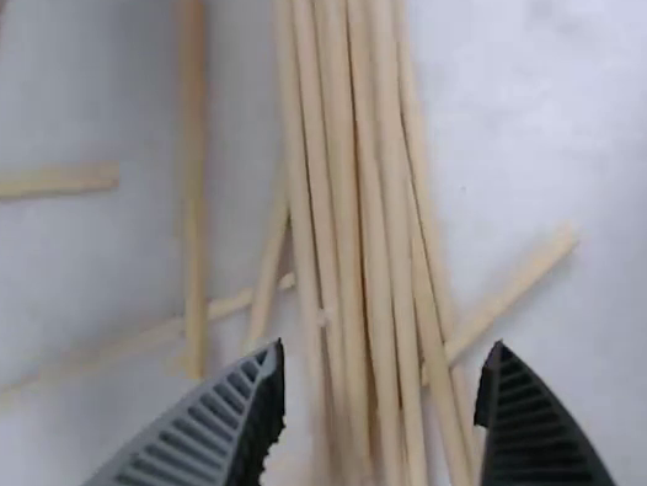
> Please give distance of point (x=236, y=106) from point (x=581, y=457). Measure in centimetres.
Close to 12.0 cm.
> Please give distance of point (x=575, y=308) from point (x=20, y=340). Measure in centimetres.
Close to 17.3 cm.
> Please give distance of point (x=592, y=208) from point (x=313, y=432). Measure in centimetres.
Close to 10.5 cm.
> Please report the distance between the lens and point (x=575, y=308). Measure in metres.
Looks like 0.158 m.
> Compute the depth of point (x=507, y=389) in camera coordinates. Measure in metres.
0.106 m, roughly.
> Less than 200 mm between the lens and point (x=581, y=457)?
yes
